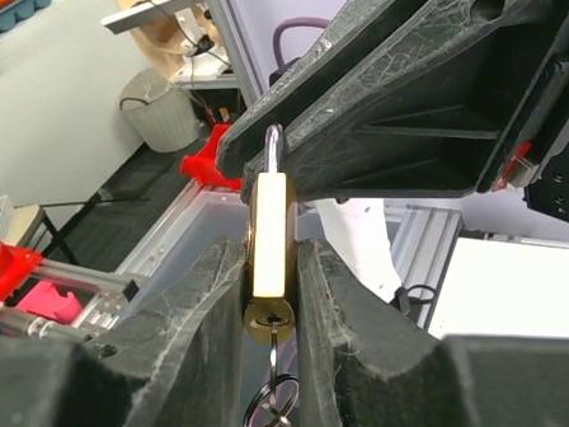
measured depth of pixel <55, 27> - 2424mm
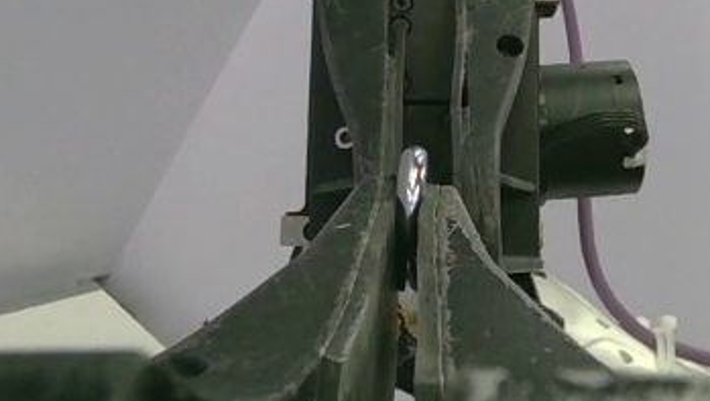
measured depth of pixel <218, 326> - 90mm
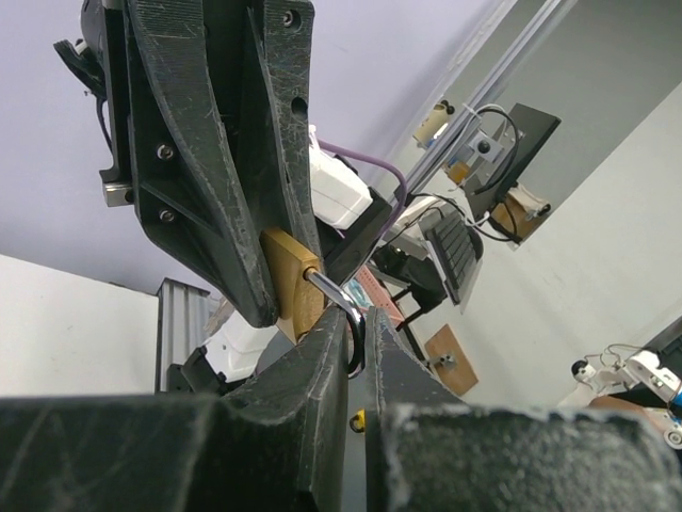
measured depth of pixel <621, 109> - 2460mm
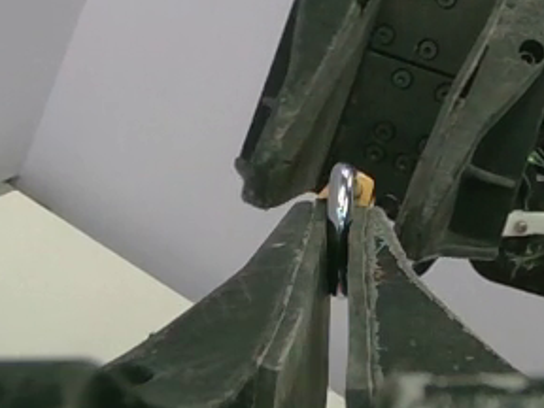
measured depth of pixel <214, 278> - 1038mm
